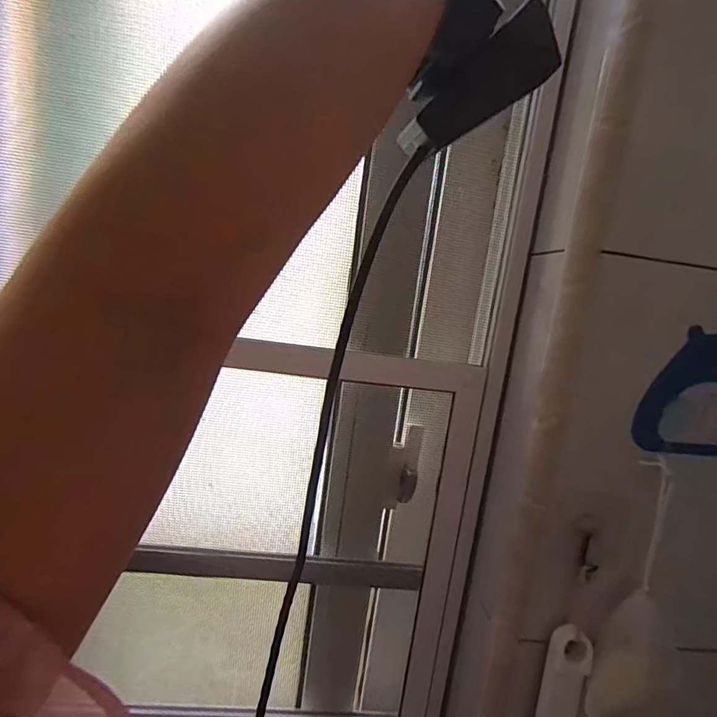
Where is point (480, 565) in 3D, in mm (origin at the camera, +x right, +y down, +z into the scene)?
(112, 189, 417)

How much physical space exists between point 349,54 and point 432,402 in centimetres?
35.6

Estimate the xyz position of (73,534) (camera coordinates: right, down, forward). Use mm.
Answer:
(-76, 47, 122)

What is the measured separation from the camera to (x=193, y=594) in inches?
18.12

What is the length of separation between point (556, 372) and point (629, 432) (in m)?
0.07

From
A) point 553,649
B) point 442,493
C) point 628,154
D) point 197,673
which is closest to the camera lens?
point 628,154

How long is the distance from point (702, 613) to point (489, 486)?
0.24m

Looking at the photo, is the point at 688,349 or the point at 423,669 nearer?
the point at 688,349

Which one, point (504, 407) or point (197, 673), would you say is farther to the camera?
point (197, 673)

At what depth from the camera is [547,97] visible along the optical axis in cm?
37.6

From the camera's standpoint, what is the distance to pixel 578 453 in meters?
0.34

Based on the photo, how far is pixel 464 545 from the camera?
16.83 inches

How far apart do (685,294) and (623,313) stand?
43 millimetres

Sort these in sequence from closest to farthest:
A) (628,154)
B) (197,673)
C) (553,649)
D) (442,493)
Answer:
(628,154) < (553,649) < (442,493) < (197,673)

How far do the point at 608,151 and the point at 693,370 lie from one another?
0.556ft

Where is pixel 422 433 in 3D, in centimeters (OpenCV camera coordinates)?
(6.5, 7.7, 46.9)

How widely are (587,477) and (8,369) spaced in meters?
0.36

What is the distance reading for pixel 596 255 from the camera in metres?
0.32

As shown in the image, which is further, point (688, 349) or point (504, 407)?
point (504, 407)

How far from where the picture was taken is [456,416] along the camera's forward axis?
1.337 ft

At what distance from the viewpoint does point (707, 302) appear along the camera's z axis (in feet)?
1.08

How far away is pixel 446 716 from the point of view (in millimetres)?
457

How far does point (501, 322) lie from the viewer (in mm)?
399
